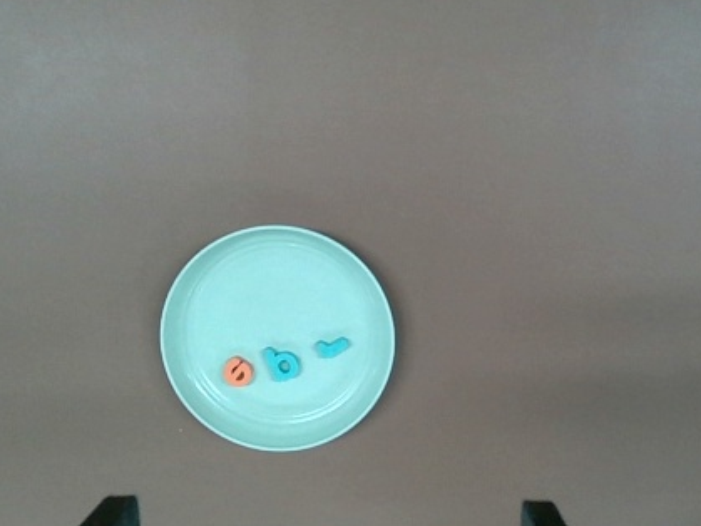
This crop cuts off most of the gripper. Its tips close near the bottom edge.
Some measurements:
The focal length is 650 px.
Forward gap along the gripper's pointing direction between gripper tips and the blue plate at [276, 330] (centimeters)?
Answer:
Approximately 40.4 cm
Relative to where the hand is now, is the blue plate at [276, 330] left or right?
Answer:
Left
